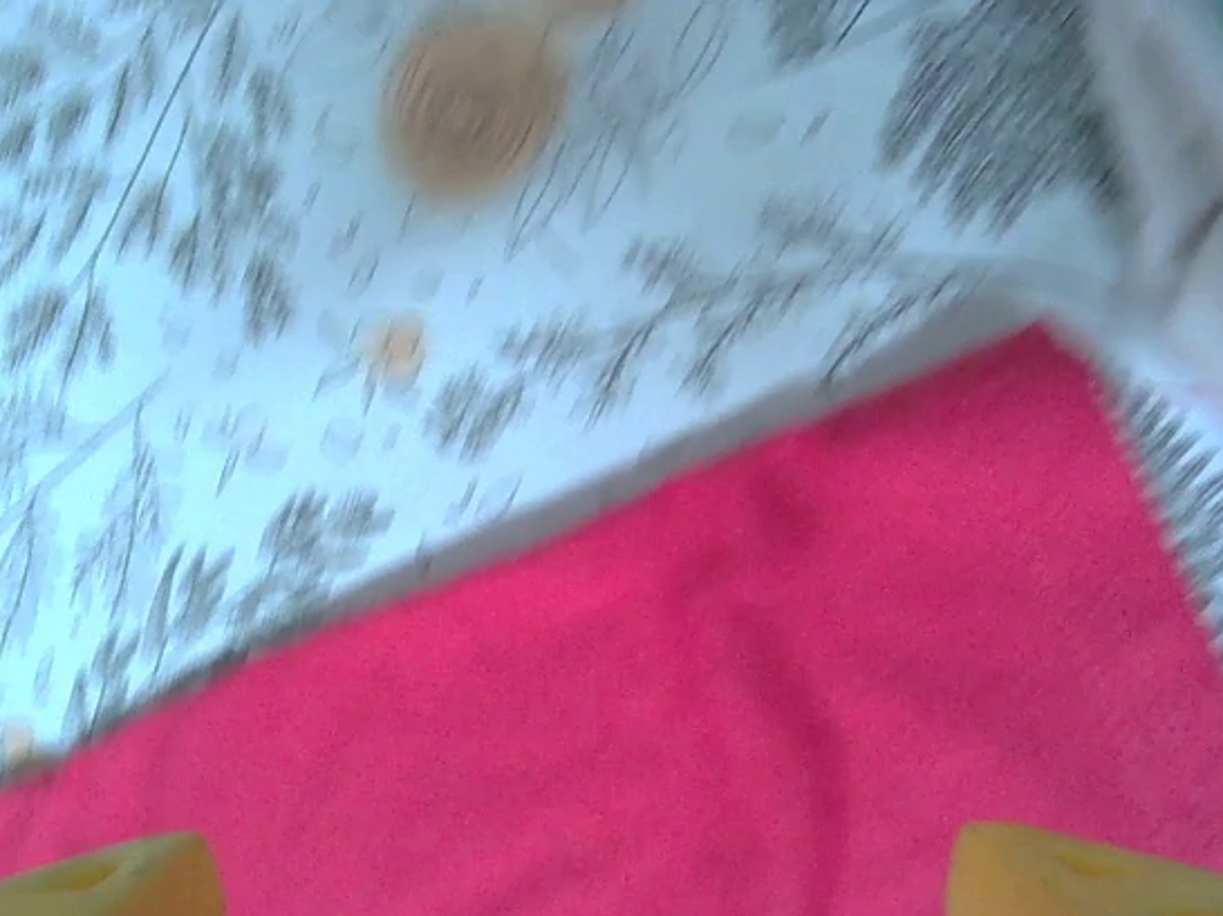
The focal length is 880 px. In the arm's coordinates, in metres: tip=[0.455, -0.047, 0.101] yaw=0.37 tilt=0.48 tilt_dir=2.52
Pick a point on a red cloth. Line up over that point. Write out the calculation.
Red cloth: at (608, 807)
Spot straight below the gripper: (697, 696)
Offset right in the image ~ -0.019 m
Offset up in the image ~ -0.025 m
Image right, in the arm's axes = (cos(yaw), sin(yaw)) = (cos(0.37), sin(0.37)) = (0.932, 0.362)
Image up, in the arm's axes = (-sin(yaw), cos(yaw)) = (-0.362, 0.932)
Move = offset right * image right + offset up * image up = -0.019 * (0.932, 0.362) + (-0.025) * (-0.362, 0.932) = (-0.009, -0.030) m
Target = tip + move = (0.455, -0.047) + (-0.009, -0.030) = (0.446, -0.077) m
Length of the move = sqrt((-0.009)**2 + (-0.030)**2) = 0.031 m
Lined up to begin with (within 0.02 m)? 0.031 >= 0.02, so no
